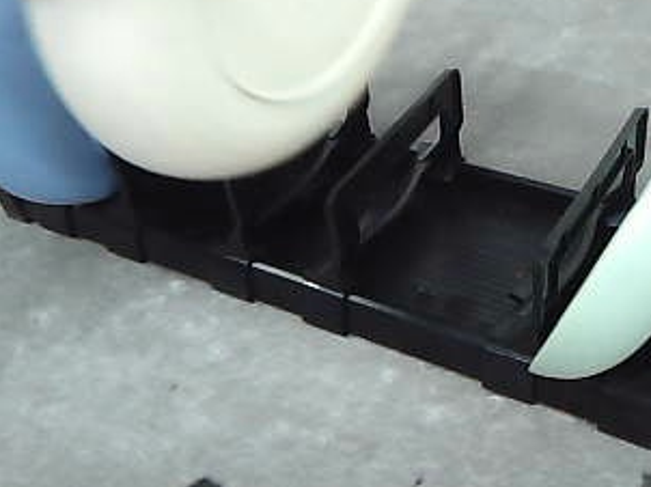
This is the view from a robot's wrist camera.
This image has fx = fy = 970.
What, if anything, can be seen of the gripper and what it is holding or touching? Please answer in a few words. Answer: No gripper is visible
Judging from the image, how far is the rack near column 432, row 235 from pixel column 432, row 18? Round it. Tell me briefly. Answer: About 22 cm, straight-line.
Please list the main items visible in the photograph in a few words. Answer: Black rack, white, blue and pale green dishes, grey surface
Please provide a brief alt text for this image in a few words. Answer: Pastel dishes and a black rack on grey
What's the distance from my viewpoint to the rack near column 432, row 235? Round it. Tell me briefly. Answer: About 46 cm.
Distance of pixel column 300, row 434 from the lens? Round it. Tell me briefly. Answer: Maybe 40 cm.
